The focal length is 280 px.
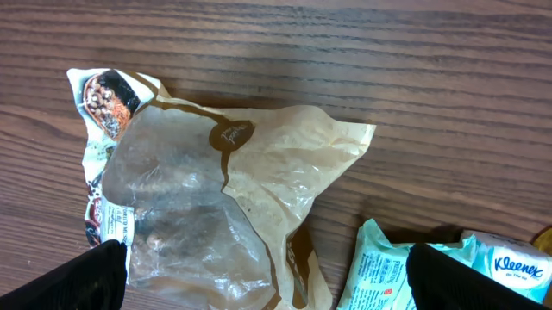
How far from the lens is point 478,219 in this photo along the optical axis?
7.76 inches

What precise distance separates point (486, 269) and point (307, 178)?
0.475 ft

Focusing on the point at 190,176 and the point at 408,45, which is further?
the point at 408,45

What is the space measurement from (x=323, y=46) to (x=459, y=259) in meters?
0.157

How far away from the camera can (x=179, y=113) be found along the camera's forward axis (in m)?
0.152

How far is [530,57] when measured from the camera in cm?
17.3

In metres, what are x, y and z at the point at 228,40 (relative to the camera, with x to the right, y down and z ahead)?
(-0.028, -0.071, 0.174)

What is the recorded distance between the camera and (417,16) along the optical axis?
169 millimetres

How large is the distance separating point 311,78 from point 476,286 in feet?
0.460

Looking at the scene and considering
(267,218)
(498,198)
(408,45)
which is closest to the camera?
(267,218)

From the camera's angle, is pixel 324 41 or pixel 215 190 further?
pixel 324 41

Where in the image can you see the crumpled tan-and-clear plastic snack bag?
(198, 198)

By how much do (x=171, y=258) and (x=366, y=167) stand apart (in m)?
0.135

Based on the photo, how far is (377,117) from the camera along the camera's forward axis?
183 mm

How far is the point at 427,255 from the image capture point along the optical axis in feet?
0.274

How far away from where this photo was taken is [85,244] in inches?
8.22

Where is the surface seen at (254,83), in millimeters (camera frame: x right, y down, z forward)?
(-12, -45, 180)

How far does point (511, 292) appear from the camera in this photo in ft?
0.207
